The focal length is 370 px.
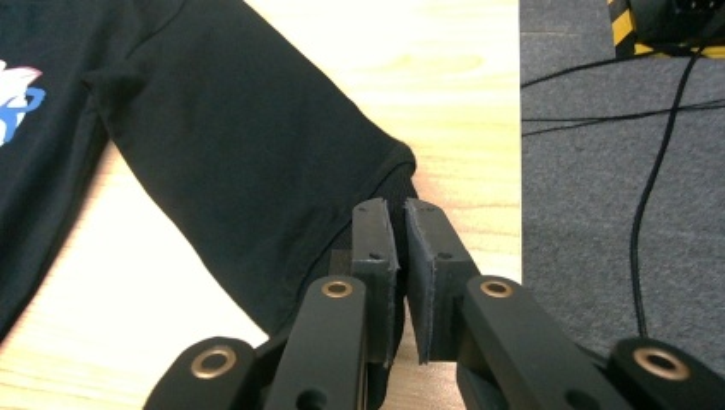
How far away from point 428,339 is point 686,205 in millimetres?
1006

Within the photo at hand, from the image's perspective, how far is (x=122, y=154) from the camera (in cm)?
21.4

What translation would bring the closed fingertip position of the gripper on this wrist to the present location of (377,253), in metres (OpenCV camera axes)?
(-0.005, 0.004, -0.030)

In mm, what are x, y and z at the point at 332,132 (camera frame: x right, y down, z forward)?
(-16, -39, 199)

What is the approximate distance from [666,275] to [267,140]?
35.00 inches

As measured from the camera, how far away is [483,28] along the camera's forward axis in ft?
0.748

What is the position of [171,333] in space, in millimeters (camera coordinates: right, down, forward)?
(-85, 58, 165)

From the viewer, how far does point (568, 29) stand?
110.5 centimetres

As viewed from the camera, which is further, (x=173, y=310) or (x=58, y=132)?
(x=58, y=132)

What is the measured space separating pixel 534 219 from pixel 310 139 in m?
0.781

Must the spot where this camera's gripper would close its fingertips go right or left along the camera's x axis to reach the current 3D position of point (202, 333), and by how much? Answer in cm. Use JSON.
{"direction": "left", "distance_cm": 7.9}

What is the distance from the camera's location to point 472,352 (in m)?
0.071

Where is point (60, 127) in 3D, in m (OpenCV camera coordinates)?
(-0.188, -0.048, 0.230)

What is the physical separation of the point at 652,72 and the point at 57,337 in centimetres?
129.1

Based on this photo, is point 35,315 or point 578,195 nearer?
point 35,315

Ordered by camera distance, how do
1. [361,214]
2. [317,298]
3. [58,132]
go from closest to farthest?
[317,298] < [361,214] < [58,132]

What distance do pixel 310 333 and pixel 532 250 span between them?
2.812 feet

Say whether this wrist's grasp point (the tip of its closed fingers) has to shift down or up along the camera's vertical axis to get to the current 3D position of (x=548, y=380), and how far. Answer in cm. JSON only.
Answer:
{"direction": "down", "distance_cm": 1.7}

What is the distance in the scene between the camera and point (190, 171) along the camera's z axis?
0.203m

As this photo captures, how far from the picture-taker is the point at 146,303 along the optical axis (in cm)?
17.4

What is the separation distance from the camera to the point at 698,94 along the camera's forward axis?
930mm

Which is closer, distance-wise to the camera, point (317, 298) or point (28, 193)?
point (317, 298)

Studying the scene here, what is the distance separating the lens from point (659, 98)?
0.942 meters

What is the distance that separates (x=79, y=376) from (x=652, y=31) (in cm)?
135.8

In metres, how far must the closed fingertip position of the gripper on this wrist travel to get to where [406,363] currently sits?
0.064

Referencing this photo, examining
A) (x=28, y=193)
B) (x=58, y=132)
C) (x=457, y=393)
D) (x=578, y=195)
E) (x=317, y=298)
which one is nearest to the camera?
(x=317, y=298)

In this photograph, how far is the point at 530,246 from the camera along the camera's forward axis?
0.825 metres
